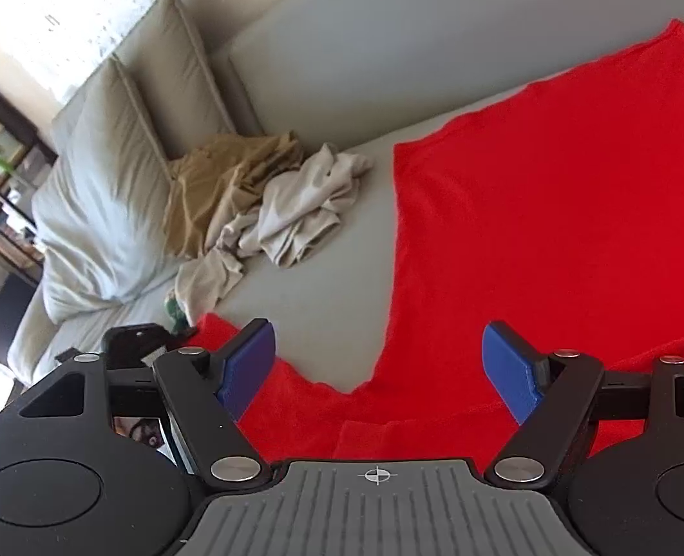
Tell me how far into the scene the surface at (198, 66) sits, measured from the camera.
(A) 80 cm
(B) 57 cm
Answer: (A) 80 cm
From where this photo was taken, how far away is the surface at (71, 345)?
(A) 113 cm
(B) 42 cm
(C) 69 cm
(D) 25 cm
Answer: (A) 113 cm
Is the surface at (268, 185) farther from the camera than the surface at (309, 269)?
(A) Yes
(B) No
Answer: (A) Yes
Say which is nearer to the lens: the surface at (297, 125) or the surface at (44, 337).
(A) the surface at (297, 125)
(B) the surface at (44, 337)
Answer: (A) the surface at (297, 125)
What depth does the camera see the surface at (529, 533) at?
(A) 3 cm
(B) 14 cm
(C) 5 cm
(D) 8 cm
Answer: (C) 5 cm
